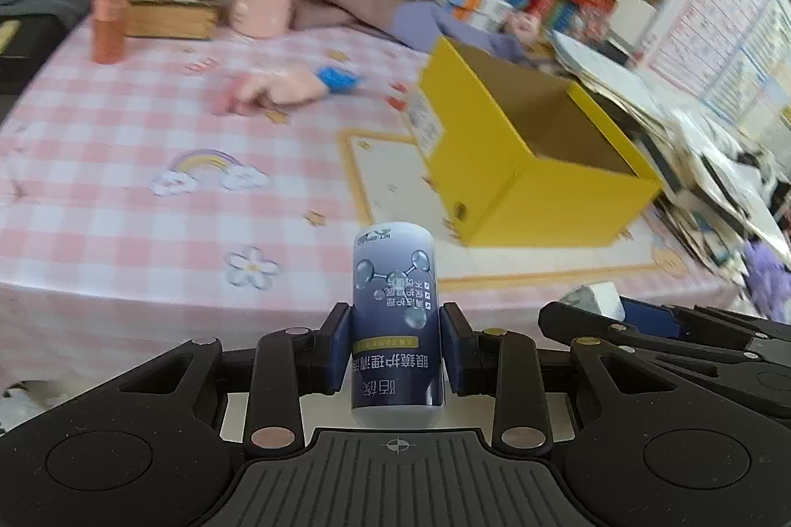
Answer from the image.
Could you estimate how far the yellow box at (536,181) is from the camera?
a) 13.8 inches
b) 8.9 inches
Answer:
a
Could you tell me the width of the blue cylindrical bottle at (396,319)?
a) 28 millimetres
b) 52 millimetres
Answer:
a
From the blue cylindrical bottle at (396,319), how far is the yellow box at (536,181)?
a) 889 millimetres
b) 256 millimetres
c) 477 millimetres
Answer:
b
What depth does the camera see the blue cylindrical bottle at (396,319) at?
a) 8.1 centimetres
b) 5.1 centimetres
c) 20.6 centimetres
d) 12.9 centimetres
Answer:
d
